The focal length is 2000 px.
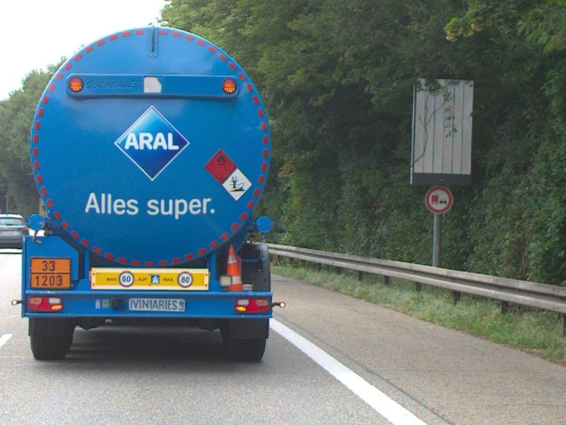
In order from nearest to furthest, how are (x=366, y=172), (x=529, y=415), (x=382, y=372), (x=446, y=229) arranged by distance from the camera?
1. (x=529, y=415)
2. (x=382, y=372)
3. (x=446, y=229)
4. (x=366, y=172)

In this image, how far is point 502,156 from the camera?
139ft

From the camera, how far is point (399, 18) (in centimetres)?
3939

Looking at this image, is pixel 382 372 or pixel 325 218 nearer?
pixel 382 372

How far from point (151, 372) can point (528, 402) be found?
4.18m

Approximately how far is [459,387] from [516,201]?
2312 cm

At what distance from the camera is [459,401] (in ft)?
55.9

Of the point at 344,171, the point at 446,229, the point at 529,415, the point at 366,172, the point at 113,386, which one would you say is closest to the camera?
the point at 529,415

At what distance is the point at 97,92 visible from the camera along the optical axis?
18889 mm

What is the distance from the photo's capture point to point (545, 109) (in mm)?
41034

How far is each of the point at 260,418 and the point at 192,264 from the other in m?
3.93

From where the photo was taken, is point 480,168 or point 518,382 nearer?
point 518,382

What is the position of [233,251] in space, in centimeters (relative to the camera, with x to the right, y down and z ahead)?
(-47, 37, 1914)

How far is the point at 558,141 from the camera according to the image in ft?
127

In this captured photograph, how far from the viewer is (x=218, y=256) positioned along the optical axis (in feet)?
62.7

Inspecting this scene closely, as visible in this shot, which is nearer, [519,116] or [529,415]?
[529,415]

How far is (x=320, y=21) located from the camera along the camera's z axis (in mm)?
44204

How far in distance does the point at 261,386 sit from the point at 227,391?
471 millimetres

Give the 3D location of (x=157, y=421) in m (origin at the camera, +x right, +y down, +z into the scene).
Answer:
(-0.94, 1.56, 15.03)

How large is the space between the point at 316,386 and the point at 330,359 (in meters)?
3.78

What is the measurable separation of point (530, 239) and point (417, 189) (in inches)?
581

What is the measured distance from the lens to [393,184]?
5662 centimetres

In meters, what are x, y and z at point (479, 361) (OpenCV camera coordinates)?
(2.13, 1.61, 21.96)
